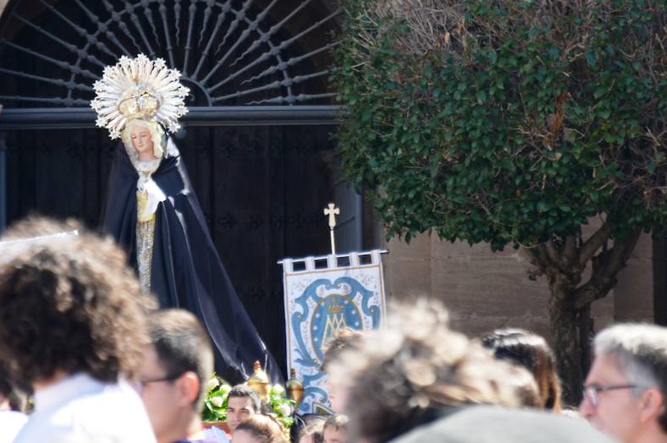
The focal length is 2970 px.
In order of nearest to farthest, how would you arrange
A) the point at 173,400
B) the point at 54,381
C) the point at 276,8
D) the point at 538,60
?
the point at 54,381 < the point at 173,400 < the point at 538,60 < the point at 276,8

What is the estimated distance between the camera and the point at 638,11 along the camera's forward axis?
1778 cm

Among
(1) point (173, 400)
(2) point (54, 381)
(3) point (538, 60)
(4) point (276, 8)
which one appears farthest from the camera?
(4) point (276, 8)

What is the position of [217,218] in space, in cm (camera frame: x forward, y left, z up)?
(2645, 103, 3)

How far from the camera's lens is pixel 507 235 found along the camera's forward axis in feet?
60.8

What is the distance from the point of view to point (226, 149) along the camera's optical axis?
25.8 meters

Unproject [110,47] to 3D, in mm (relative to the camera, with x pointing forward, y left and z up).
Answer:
(25676, 1932, 1505)

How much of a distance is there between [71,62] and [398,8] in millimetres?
8564

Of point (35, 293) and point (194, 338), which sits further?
point (194, 338)

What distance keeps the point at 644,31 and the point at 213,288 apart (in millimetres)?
2993

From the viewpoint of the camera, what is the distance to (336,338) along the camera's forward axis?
12.3 m

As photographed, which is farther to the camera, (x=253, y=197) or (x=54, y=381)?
(x=253, y=197)

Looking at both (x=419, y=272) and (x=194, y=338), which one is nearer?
(x=194, y=338)

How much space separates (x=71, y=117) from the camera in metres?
22.3

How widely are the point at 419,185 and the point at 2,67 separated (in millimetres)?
6617

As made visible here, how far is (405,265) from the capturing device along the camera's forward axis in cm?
2211

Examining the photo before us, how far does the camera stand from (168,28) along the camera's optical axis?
2470 centimetres

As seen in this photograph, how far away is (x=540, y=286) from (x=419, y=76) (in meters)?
3.72

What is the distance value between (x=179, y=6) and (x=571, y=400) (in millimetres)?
5431

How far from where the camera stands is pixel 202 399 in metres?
6.90

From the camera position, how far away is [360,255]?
1888 centimetres

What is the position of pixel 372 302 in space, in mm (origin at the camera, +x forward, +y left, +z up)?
(18600, -242, -503)

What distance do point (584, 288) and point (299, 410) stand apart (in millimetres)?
2960
